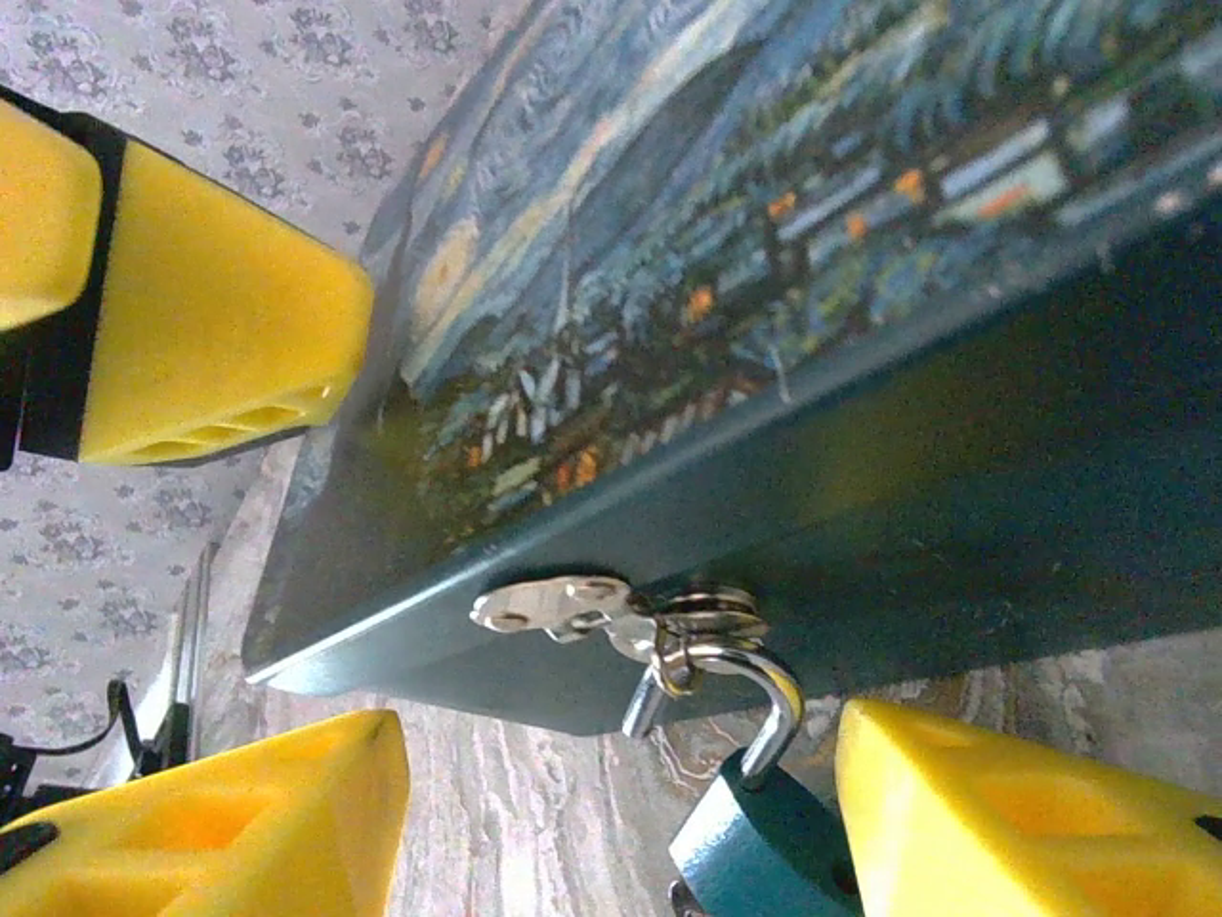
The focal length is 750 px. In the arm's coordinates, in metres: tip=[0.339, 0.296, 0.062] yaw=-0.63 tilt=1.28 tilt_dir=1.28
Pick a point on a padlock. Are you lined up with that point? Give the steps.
Padlock: pixel (760, 849)
Going straight down, the gripper lands at: (737, 774)
Gap right in the image ~ 0.001 m
Gap up in the image ~ -0.009 m
Image right, in the arm's axes = (cos(yaw), sin(yaw)) = (cos(-0.63), sin(-0.63)) = (0.808, -0.589)
Image up, in the arm's axes = (-sin(yaw), cos(yaw)) = (0.589, 0.808)
Move = gap right * image right + gap up * image up = 0.001 * (0.808, -0.589) + (-0.009) * (0.589, 0.808) = (-0.004, -0.008) m
Target = tip + move = (0.339, 0.296) + (-0.004, -0.008) = (0.335, 0.288) m
Length of the move = sqrt((-0.004)**2 + (-0.008)**2) = 0.009 m
Lined up (within 0.02 m)? 0.009 < 0.02, so yes
